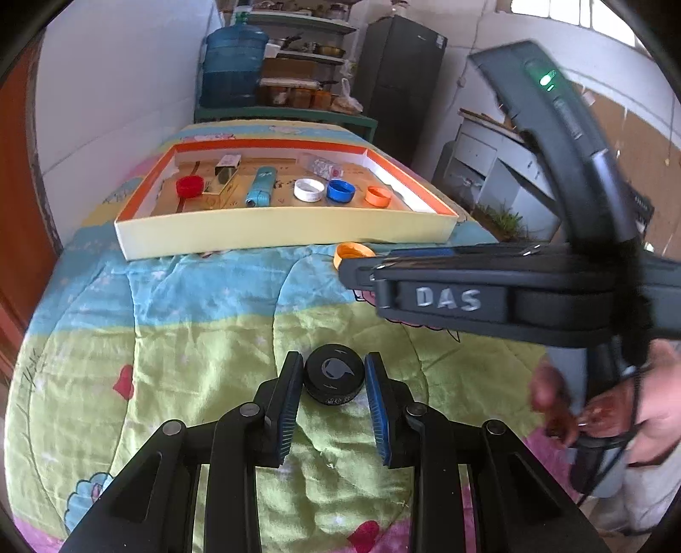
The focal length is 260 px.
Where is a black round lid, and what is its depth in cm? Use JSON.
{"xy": [334, 371], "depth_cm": 11.6}
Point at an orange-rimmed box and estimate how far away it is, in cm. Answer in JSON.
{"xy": [429, 219], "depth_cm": 22.4}
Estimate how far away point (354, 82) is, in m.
1.766
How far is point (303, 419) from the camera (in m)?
0.109
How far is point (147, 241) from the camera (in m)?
0.148
